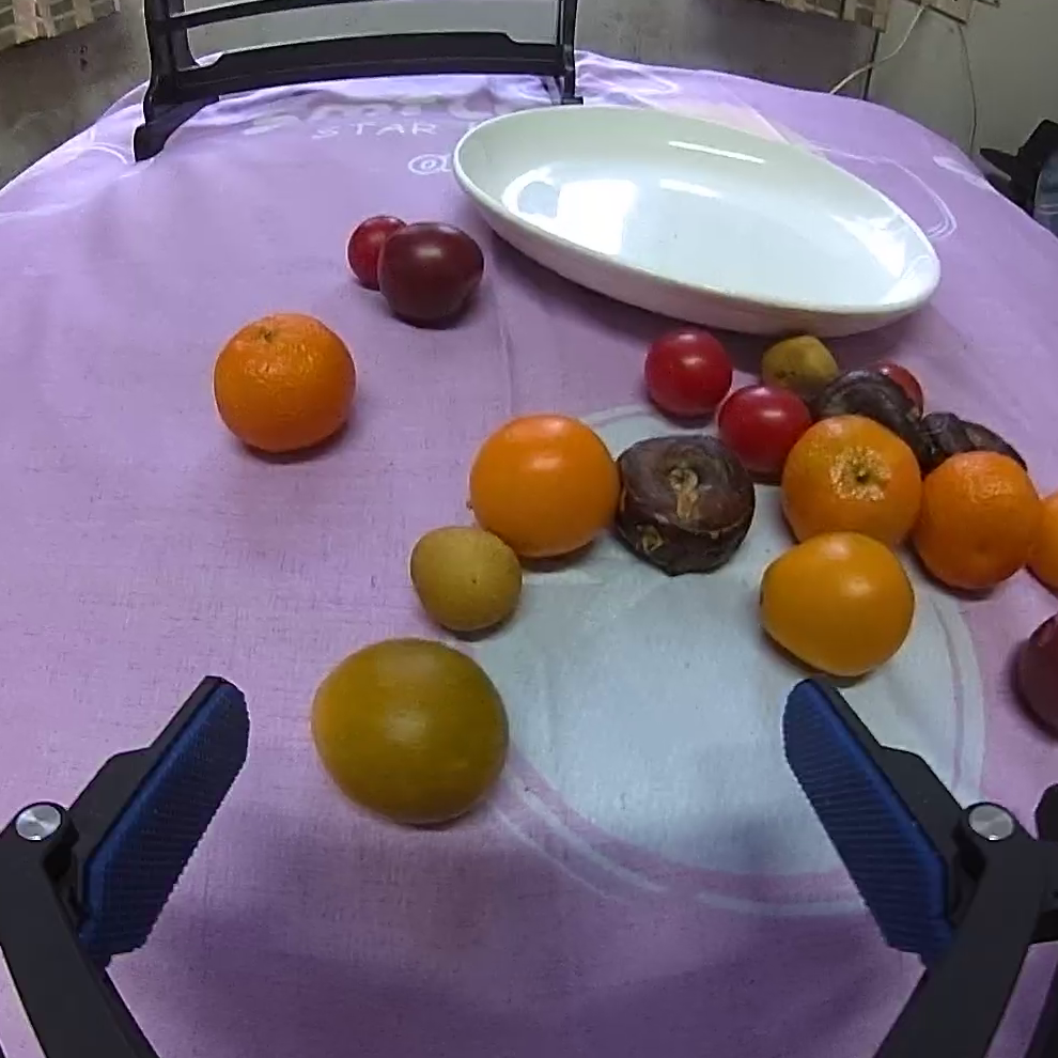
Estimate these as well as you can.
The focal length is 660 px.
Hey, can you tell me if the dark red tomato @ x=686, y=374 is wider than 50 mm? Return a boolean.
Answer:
false
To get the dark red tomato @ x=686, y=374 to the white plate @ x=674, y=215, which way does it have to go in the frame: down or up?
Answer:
up
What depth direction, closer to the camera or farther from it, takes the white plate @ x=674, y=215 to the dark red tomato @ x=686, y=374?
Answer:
closer
